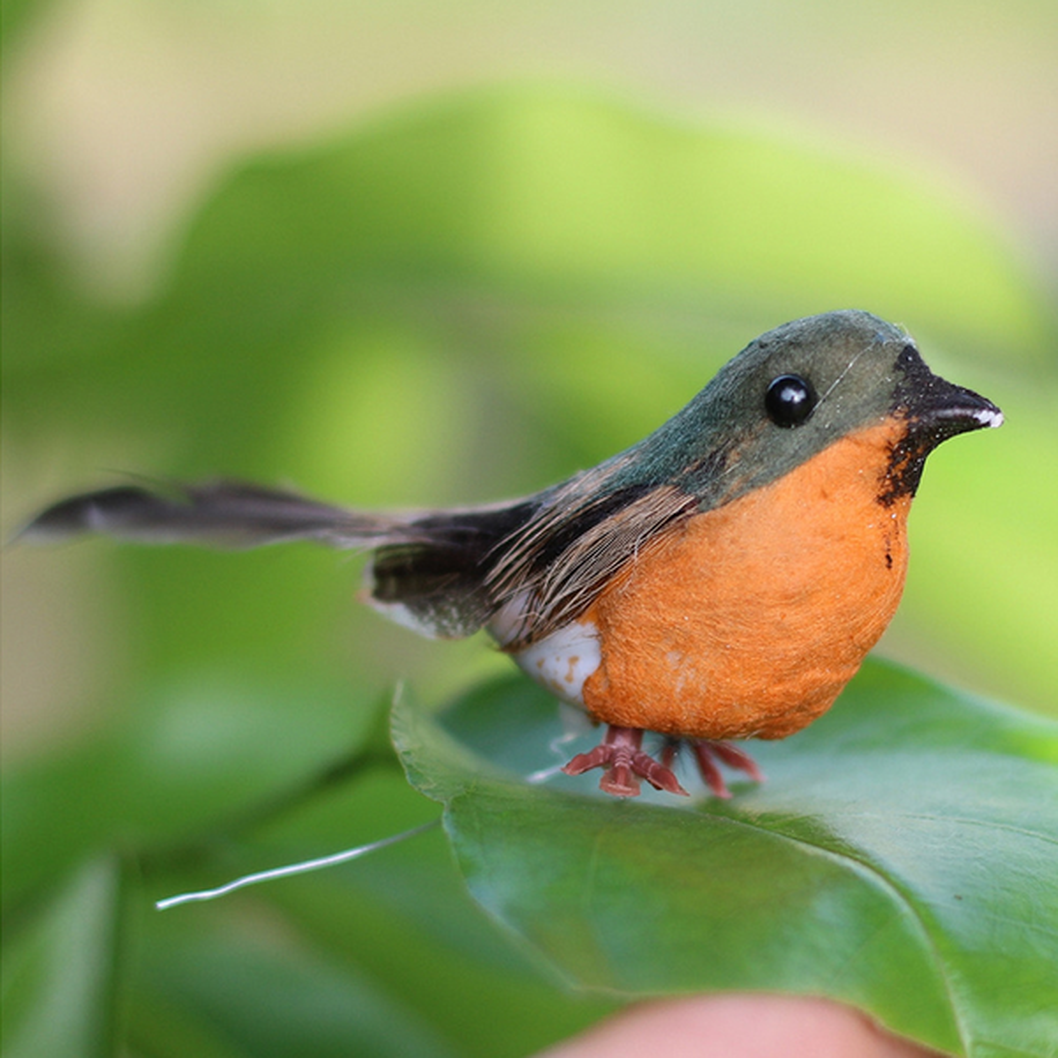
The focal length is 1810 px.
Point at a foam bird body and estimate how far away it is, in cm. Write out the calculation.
Location: (653, 551)
Edge pixels: (32, 536), (998, 424)
Size in the image = sqrt((998 - 32)^2 + (536 - 424)^2) = 972 px
Real size ≈ 7.0 cm
Distance = focal length * real size / size in the image = 1810 * 7.0 / 972 = 13.0 cm
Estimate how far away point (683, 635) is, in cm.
13.1
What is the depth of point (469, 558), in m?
0.14
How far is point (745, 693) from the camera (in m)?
0.13
